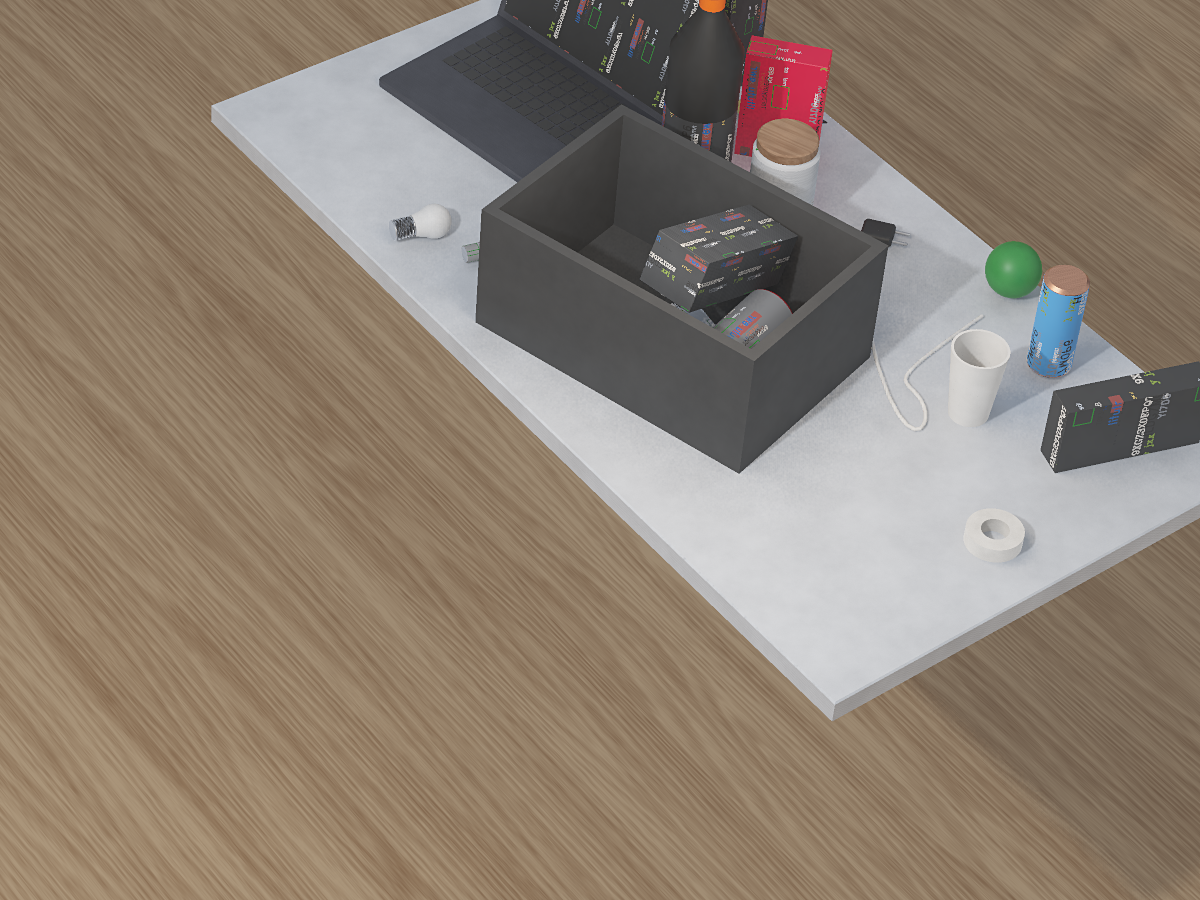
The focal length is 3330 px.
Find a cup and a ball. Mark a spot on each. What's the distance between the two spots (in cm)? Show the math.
Cup: pixel (975, 375), depth ≈ 372.5 cm
Ball: pixel (1013, 269), depth ≈ 391.2 cm
Difference across the image ≈ 14.5 cm
Depth difference = 391.2 − 372.5 = 18.7 cm
Total distance = √(difference across the image² + depth difference²) = √(14.5² + 18.7²) = 23.7 cm
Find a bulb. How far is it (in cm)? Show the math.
Position in the image: (422, 223)
Opposite edges: (389, 223), (451, 220)
Size in the image = √((451 − 389)² + (223 − 220)²) = 62 px
Actual size ≈ 7.3 cm
Depth = focal length × actual size ÷ size in the image = 3330 × 7.3 ÷ 62 = 392.1 cm
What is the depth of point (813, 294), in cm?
384.9
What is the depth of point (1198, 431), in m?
3.782
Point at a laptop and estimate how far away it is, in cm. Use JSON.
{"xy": [543, 75], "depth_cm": 419.1}
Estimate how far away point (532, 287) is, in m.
3.764
